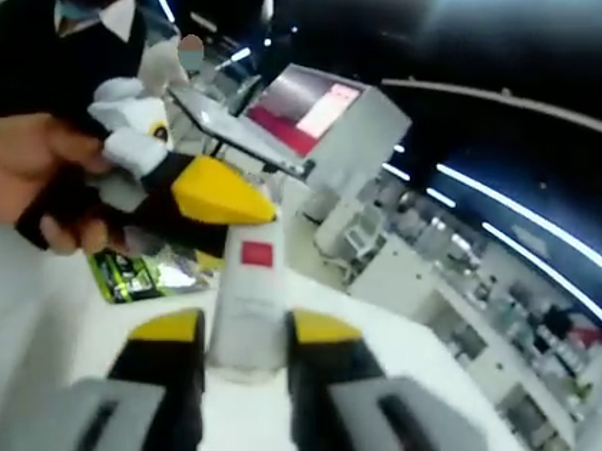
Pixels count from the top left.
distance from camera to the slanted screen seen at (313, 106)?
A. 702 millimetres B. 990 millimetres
A
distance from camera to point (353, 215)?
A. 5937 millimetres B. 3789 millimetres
B
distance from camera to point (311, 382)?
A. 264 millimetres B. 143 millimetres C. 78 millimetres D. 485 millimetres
C
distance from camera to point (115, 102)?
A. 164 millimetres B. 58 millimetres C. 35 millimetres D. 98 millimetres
A
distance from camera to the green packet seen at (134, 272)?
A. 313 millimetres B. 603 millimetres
A
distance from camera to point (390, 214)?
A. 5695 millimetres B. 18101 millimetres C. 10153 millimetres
A
